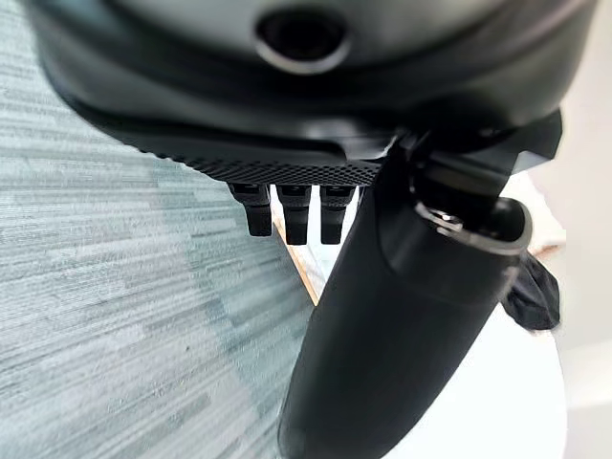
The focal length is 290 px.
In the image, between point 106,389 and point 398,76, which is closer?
point 398,76

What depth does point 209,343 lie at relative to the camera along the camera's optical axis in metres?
0.72

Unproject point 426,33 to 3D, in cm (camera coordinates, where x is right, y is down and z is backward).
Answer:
(1.4, -2.8, -3.9)

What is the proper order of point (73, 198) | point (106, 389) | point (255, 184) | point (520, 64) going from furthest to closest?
point (73, 198) > point (106, 389) > point (255, 184) > point (520, 64)

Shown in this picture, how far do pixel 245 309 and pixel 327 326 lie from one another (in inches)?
32.29

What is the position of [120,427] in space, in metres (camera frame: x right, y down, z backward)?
(-0.360, 0.339, -0.522)

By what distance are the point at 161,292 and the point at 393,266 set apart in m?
0.75

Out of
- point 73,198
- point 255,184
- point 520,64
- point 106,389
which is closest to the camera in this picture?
point 520,64

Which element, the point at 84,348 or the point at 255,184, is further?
the point at 84,348

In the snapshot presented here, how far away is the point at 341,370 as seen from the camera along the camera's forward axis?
0.06 metres

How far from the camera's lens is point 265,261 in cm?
97.6

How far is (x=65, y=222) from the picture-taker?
23.89 inches

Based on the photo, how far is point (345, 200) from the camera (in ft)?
0.46

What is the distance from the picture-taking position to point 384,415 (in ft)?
0.21

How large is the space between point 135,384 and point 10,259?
1.050 feet

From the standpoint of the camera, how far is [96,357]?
54.2 centimetres

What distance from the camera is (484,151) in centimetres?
5.7

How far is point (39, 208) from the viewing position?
0.58m

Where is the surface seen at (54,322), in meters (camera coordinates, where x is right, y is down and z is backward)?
(-0.479, 0.148, -0.519)

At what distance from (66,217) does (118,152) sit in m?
0.23

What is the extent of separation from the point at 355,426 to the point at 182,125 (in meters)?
0.07

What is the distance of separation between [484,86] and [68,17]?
6.1cm

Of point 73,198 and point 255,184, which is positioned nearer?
point 255,184
